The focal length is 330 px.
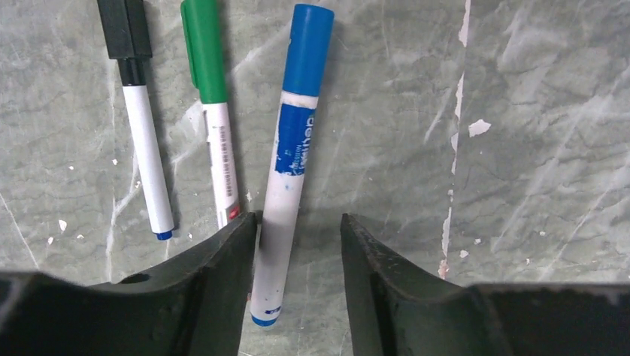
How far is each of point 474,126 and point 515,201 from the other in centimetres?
4.0

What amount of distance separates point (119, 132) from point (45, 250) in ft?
0.274

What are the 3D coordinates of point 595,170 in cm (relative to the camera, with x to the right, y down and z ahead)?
(12.0, -0.3, 13.8)

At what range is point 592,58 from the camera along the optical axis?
0.412 ft

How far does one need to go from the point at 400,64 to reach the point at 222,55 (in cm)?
7.3

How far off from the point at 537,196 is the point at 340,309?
0.108 metres

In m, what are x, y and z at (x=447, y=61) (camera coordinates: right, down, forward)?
(0.053, -0.047, 0.129)

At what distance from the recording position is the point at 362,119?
13.8 centimetres

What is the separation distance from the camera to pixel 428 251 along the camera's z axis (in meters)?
0.155

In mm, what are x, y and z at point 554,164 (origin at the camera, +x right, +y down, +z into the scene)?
(103, -6, 139)

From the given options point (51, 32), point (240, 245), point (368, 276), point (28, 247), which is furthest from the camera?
point (28, 247)

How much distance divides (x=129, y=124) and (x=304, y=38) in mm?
84

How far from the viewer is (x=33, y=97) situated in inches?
5.70

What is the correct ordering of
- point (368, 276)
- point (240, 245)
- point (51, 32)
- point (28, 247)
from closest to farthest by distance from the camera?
point (368, 276) < point (240, 245) < point (51, 32) < point (28, 247)

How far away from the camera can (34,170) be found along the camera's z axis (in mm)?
156

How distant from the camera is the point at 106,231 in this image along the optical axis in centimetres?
16.4

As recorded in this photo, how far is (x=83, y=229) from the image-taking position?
6.46 inches

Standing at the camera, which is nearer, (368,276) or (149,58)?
(368,276)

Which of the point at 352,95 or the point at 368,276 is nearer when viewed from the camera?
the point at 368,276

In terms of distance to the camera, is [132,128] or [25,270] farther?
[25,270]

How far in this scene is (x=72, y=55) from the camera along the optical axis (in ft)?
0.453

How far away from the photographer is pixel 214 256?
9.1cm

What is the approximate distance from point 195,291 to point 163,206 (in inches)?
3.57
